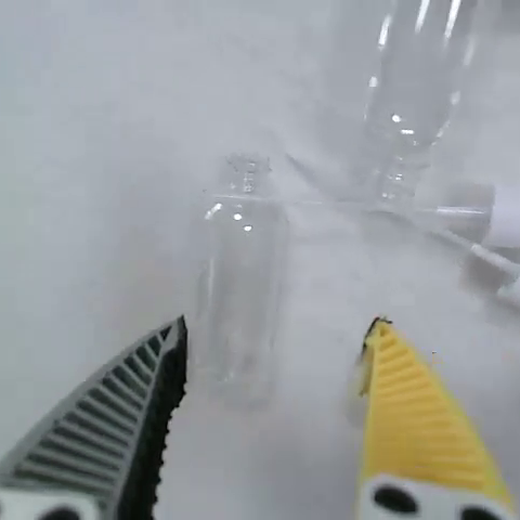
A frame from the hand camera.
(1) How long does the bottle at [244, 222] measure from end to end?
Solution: 135 mm
